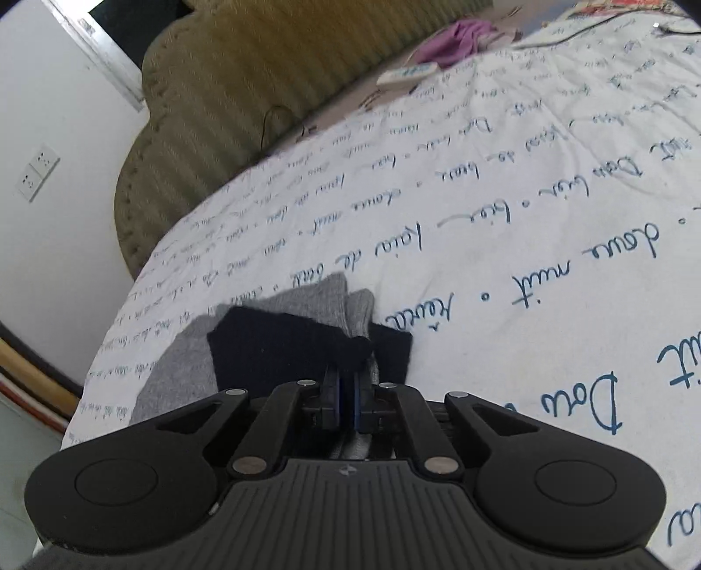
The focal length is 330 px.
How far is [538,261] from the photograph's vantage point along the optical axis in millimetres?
153

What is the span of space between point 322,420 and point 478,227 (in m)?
0.155

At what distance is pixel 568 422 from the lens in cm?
10.1

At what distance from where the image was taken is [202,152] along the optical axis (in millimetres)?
809

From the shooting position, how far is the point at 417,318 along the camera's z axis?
0.178 metres

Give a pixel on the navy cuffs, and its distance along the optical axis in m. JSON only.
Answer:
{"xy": [281, 347], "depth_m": 0.184}

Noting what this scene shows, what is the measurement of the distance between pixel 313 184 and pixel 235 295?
0.162m

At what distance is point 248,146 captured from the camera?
871 mm

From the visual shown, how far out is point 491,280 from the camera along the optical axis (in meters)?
0.165

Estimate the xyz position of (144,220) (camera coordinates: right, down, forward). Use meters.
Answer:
(-0.586, -0.215, 0.793)

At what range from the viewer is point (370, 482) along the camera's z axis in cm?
5.3

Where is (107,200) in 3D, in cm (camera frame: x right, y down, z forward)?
(-70.7, -27.8, 73.6)

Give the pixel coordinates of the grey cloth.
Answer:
[175, 373]

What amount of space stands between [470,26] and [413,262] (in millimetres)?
735

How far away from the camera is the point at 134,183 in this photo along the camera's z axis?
2.439 feet

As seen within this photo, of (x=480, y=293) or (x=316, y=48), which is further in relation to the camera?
(x=316, y=48)

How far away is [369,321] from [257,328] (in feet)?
0.244

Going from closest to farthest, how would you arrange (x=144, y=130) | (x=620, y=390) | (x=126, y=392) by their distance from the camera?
1. (x=620, y=390)
2. (x=126, y=392)
3. (x=144, y=130)

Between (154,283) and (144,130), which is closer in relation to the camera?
(154,283)
